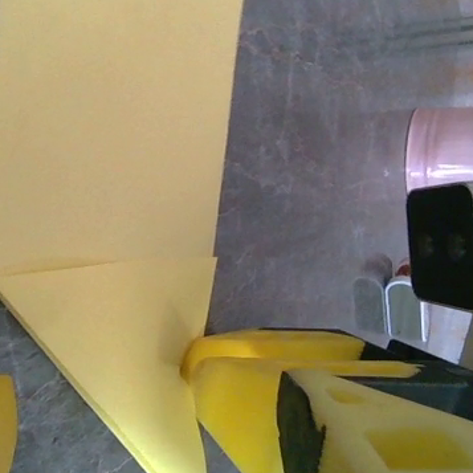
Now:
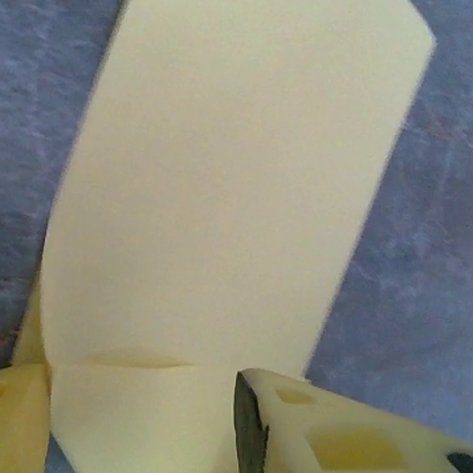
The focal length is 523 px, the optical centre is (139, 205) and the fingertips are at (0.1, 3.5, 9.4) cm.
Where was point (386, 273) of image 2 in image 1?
[262, 173]
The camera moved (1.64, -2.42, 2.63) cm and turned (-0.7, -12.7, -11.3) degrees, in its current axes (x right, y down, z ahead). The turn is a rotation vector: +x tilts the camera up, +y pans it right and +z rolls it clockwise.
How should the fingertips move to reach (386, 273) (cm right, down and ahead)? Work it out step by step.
Same point in image 1: (262, 173)
Lens distortion: small
Corrected for the turn = (262, 173) rotated by (0.7, 12.7, 11.3) degrees = (398, 203)
Disparity in y = 203 - 273 = -70 px
Pixels from centre = 203 - 205 = -2 px
Depth = (focal length * move down - pixels from centre * move ahead) / disparity = (523 * (-2.42) - (-2) * 2.63) / (-70) = (-1265.66 - (-5.26)) / (-70) = -1260.4 / (-70) = 18.0 cm
Right of the camera = (x - centre x) * depth / focal length = (386 - 139) * 18.0 / 523 = 8.5 cm
Down from the camera = (y - centre y) * depth / focal length = (273 - 205) * 18.0 / 523 = 2.3 cm
Offset = (right, down, depth) - fingertips = (8.5, 2.3, 18.0) - (0.1, 3.5, 9.4) = (8.4, -1.2, 8.6) cm
Between the fingers? no
